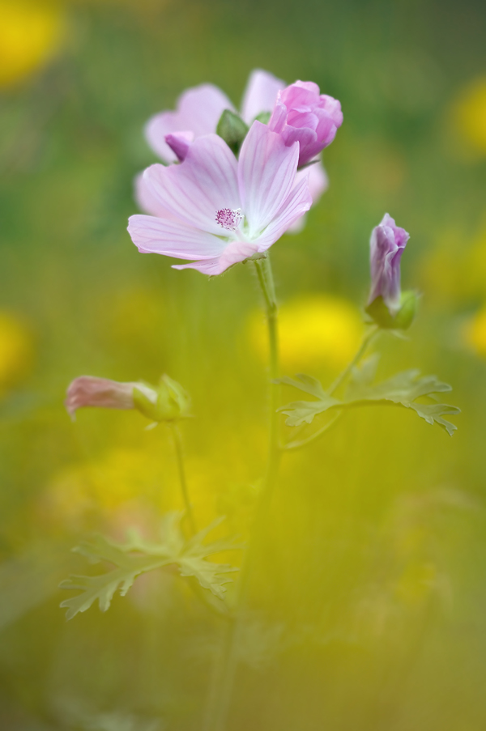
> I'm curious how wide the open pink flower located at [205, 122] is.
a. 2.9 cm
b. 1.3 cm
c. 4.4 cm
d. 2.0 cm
c.
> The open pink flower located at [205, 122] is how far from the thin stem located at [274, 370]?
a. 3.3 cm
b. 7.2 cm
b.
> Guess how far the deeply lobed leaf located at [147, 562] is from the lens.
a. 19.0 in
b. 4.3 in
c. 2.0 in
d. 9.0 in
d.
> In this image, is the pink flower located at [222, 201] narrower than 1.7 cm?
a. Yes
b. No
b.
